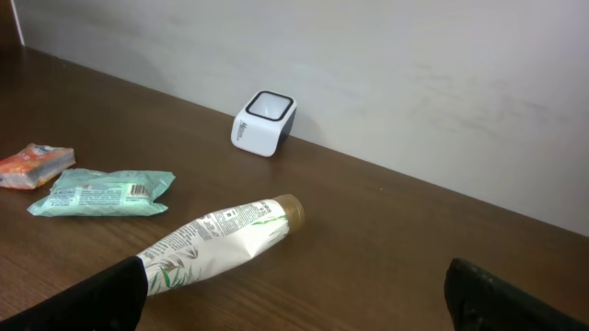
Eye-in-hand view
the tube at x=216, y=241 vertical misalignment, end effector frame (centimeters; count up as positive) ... -12
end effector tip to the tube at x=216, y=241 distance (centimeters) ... 21
